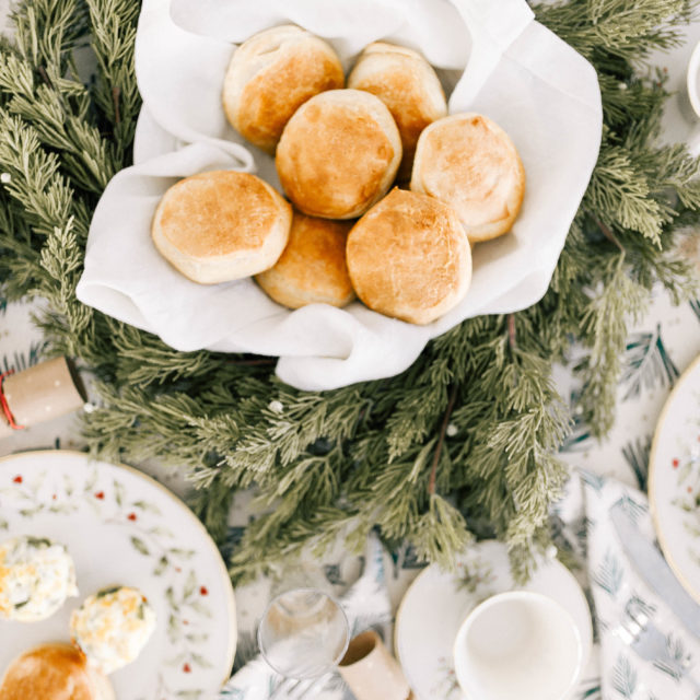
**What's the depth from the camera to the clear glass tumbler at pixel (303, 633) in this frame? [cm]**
65.3 centimeters

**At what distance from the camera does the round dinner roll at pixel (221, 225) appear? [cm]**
54.3 centimeters

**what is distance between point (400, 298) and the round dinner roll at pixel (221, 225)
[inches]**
4.2 inches

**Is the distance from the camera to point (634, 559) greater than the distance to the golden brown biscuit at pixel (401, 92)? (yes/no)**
yes

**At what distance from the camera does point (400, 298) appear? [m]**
0.548 meters

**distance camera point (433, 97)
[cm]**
56.8 centimeters

